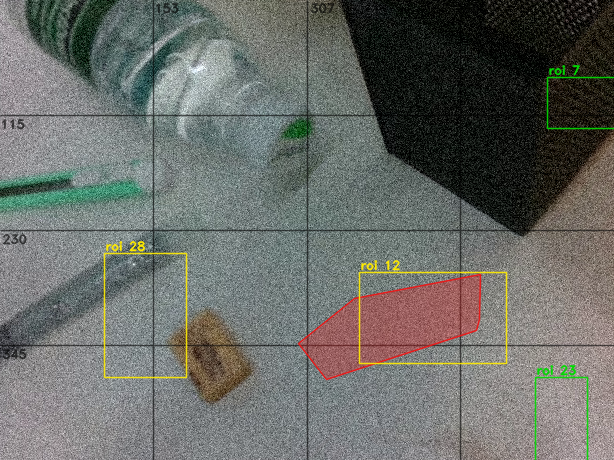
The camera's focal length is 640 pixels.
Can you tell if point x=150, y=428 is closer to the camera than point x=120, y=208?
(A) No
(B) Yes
B
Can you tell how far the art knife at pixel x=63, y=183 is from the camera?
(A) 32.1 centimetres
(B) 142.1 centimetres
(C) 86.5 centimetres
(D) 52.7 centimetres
A
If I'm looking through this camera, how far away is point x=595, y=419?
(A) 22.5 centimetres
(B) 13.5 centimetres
A
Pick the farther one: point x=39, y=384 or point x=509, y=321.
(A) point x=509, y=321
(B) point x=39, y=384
B
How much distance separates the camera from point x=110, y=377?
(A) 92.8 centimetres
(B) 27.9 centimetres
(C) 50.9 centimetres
B
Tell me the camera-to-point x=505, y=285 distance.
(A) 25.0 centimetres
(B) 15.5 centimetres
A
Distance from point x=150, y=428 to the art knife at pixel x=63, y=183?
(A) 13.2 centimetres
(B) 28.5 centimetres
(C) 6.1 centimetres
A
